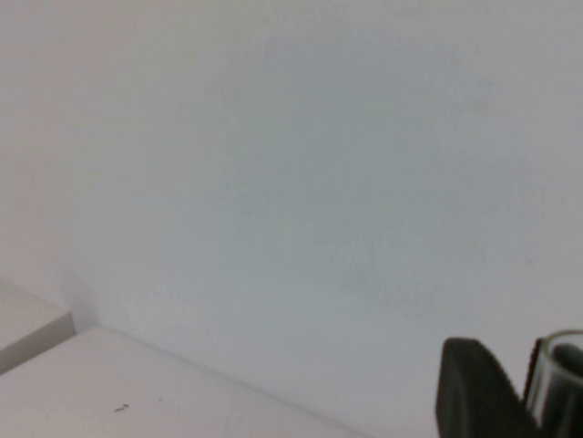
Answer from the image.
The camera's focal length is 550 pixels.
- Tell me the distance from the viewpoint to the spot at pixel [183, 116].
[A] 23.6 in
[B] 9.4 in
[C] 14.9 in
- C
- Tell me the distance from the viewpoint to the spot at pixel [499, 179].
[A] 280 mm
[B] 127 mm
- A
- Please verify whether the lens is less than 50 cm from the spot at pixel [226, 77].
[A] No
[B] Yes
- B
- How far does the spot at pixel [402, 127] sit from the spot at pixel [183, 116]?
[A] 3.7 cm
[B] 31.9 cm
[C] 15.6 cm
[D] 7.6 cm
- C
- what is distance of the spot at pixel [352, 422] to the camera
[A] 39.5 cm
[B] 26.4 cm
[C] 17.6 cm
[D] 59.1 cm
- A
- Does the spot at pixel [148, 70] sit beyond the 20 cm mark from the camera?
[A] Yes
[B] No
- A
